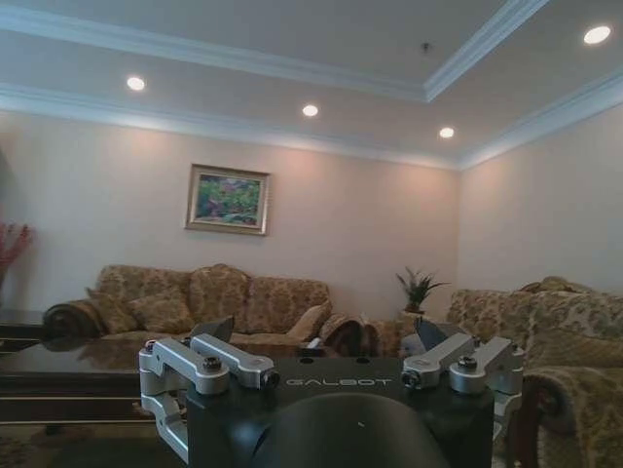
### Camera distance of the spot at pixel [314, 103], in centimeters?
327.2 centimeters

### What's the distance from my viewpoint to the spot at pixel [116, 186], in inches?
135.1 inches

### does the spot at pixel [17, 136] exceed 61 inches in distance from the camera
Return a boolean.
true

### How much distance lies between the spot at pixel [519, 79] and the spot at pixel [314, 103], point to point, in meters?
1.566 meters

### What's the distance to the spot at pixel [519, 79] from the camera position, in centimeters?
271.8 centimeters

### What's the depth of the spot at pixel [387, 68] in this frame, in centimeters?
288.2 centimeters

